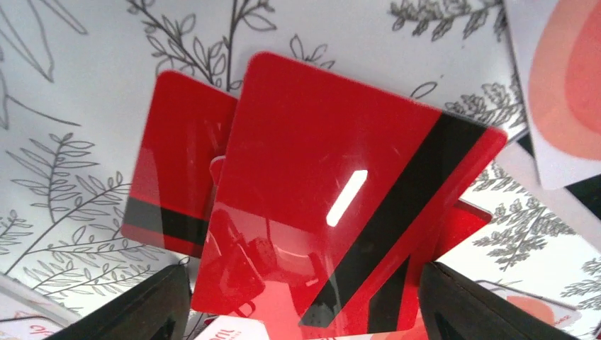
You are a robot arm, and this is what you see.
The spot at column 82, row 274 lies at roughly 10 cm from the camera.
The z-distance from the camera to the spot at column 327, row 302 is 10 cm.
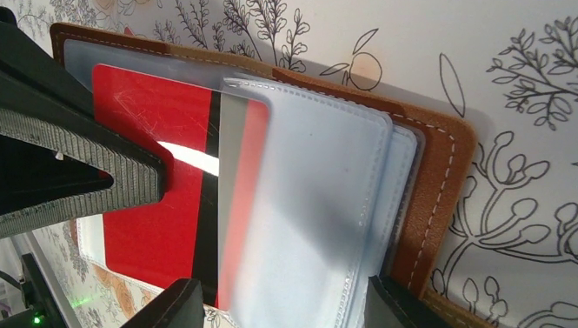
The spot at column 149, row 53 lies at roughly 13 cm from the camera.
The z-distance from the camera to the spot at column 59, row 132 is 11 cm.
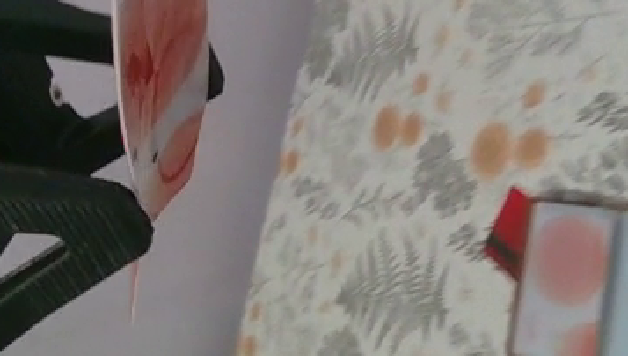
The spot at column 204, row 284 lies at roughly 90 cm from the camera.
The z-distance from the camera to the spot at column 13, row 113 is 21 cm.
